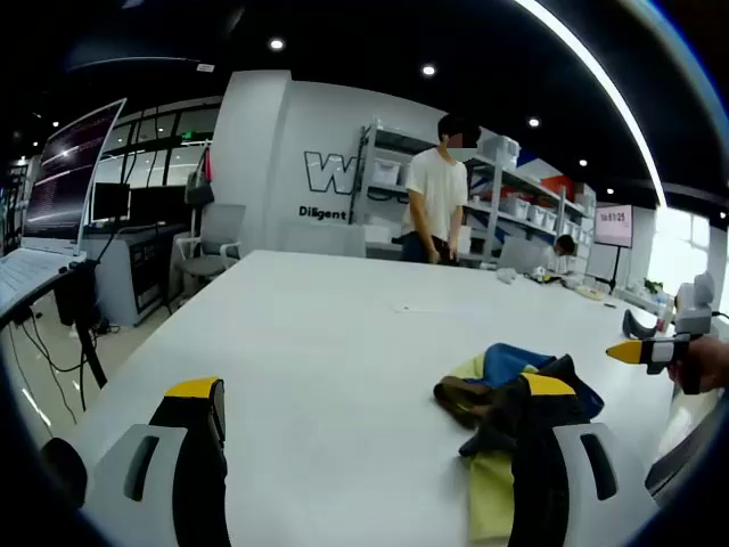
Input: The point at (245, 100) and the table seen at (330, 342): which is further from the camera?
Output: The point at (245, 100)
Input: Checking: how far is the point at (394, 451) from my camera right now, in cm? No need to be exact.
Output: 18 centimeters
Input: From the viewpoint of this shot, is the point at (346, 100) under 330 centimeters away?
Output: Yep
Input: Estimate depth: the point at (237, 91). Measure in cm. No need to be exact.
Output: 174 centimeters
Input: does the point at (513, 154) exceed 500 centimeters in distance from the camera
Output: Nope
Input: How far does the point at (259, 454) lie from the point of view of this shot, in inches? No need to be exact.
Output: 6 inches
